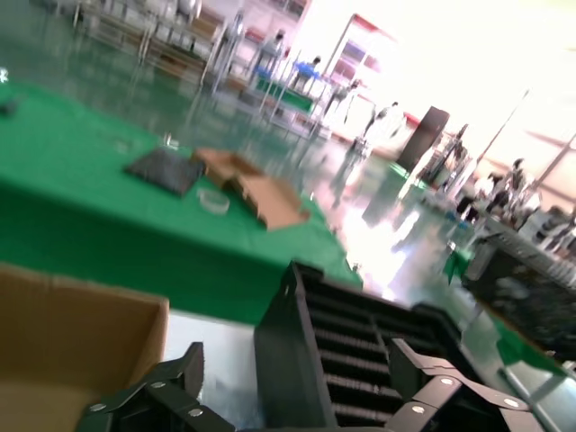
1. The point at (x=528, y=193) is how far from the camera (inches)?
The point at (x=528, y=193) lies at roughly 204.9in from the camera.
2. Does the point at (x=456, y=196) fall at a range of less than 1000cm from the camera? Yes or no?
yes
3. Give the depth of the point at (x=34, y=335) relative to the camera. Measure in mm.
In this image, the depth of the point at (x=34, y=335) is roughly 353mm.
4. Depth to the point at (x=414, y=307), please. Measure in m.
Measured from the camera, the point at (x=414, y=307) is 0.643m away.
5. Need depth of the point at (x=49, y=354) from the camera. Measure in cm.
The range from the camera to the point at (x=49, y=354) is 36.9cm.
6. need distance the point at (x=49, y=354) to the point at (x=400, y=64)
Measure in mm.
The direct distance between the point at (x=49, y=354) and the point at (x=400, y=64) works out to 7571mm.
